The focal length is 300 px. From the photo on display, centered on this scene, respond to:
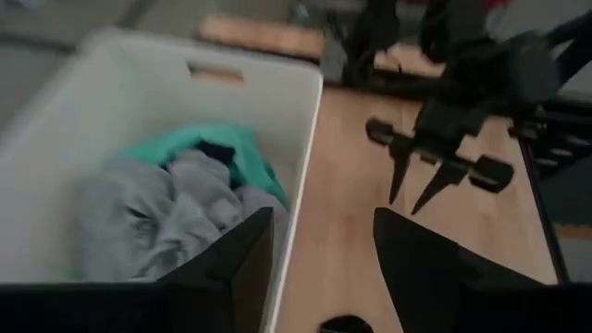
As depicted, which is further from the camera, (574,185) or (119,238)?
(574,185)

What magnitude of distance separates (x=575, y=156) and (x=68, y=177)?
3.246ft

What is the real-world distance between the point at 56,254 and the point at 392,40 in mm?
579

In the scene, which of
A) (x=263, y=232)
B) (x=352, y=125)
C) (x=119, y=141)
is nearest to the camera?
(x=263, y=232)

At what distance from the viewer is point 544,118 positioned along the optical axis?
0.628 meters

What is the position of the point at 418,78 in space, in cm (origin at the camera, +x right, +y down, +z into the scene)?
(26.4, -20.1, 65.5)

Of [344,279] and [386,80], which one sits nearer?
[344,279]

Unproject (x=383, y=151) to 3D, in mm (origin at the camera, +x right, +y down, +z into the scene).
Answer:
(163, -36, 576)

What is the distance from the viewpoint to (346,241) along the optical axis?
0.481m

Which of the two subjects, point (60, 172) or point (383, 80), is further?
point (383, 80)

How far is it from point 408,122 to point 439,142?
0.876ft

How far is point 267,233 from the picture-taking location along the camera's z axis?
3.55 inches

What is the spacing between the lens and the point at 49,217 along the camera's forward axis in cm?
30.6

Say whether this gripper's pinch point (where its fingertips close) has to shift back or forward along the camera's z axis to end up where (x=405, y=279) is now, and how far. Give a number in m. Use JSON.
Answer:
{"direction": "back", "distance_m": 0.028}

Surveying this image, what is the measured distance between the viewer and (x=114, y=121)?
1.261 feet

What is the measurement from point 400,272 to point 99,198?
0.348 metres

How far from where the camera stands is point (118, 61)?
379 millimetres

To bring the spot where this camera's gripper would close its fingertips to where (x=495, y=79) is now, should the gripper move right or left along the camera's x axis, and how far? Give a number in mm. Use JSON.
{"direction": "right", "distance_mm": 194}

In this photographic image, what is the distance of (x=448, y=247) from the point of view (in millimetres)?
74

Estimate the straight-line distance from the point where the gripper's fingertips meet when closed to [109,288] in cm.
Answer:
8.1

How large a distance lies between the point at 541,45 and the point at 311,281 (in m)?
0.389

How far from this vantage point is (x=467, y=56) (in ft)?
1.121

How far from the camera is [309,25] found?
2.466 feet

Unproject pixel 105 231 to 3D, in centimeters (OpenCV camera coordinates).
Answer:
(-20.4, 6.6, 31.5)

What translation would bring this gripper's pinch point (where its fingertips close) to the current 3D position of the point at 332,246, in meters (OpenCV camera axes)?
(0.044, 0.102, 0.365)

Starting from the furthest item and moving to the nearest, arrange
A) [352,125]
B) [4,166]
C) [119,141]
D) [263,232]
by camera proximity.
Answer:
[352,125], [119,141], [4,166], [263,232]

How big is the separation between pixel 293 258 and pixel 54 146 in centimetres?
33.3
